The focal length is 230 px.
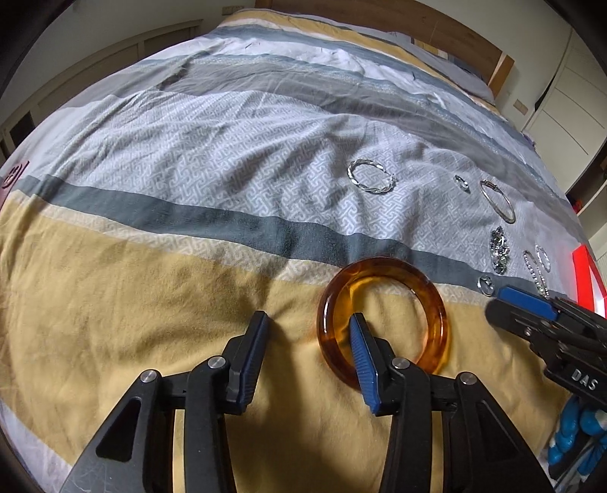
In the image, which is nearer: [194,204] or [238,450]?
[238,450]

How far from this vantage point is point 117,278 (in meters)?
0.099

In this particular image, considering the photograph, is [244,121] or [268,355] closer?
[268,355]

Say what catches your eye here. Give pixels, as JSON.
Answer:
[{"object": "twisted silver bangle", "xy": [370, 176]}, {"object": "amber bangle", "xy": [436, 303]}]

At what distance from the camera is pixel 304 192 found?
0.150m

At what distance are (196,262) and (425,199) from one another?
0.177m

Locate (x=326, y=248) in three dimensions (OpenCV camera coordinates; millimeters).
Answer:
(10, -6, 132)

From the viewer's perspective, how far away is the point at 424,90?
441 mm

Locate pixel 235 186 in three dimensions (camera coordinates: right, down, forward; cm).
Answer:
(-4.8, -4.8, 14.2)

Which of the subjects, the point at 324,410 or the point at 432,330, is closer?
the point at 324,410

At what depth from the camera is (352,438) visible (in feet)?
0.271

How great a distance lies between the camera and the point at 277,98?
22.0cm

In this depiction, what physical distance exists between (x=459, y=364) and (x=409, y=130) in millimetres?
269

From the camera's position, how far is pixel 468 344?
118mm

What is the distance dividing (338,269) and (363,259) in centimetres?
1.5

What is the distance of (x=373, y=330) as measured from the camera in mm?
115

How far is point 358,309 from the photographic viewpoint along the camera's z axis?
11.9cm

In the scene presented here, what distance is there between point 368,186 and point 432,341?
0.117m
